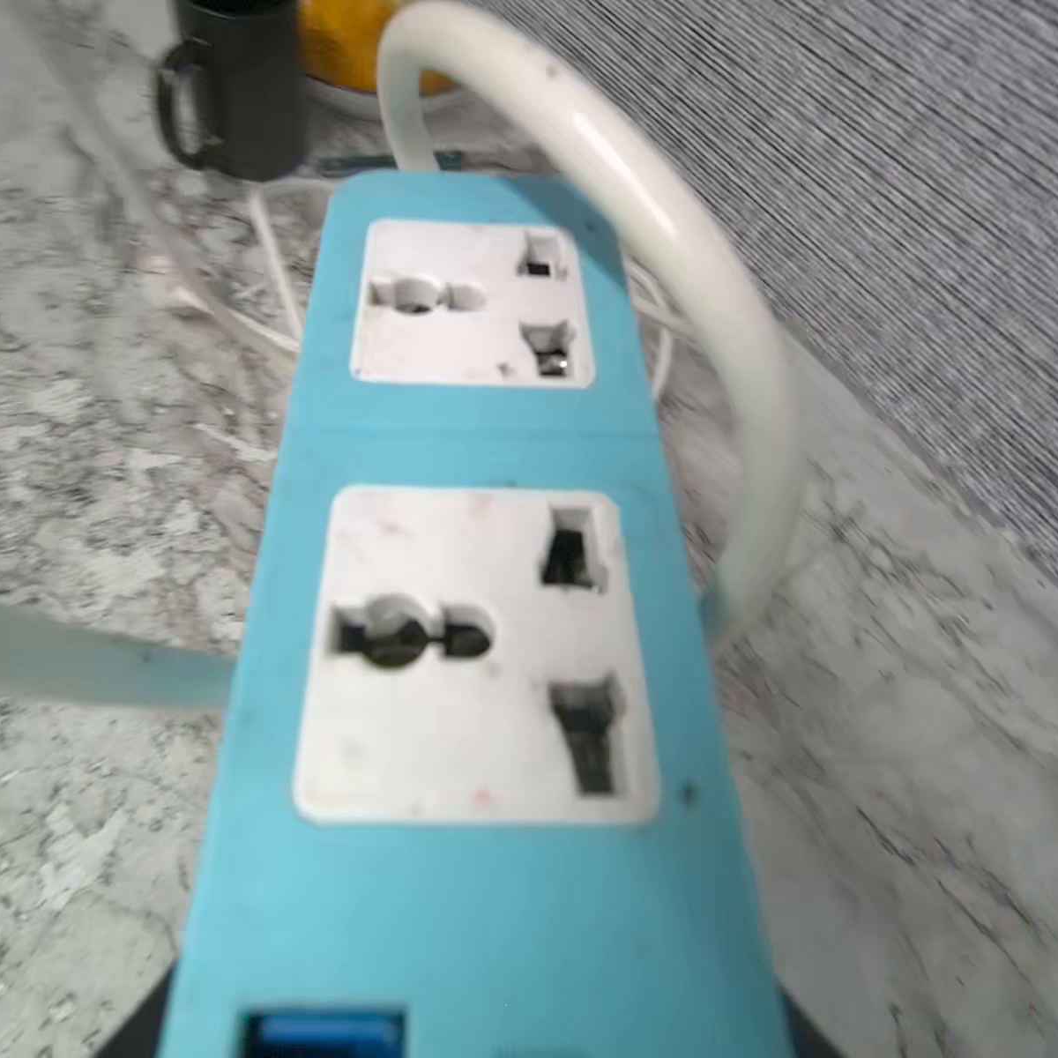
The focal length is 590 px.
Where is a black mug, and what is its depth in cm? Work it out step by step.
Pixel: (234, 60)
Endpoints: (155, 90), (301, 90)
Span in the image = 301 − 155 = 146 px
Real span ≈ 9.6 cm
Distance from the camera = focal length × real span ÷ span in the image = 590 × 9.6 ÷ 146 = 38.8 cm
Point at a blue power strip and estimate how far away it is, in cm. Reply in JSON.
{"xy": [532, 916], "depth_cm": 4.9}
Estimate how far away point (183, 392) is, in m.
0.341
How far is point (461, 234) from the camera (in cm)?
9.9
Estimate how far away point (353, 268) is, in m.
0.095
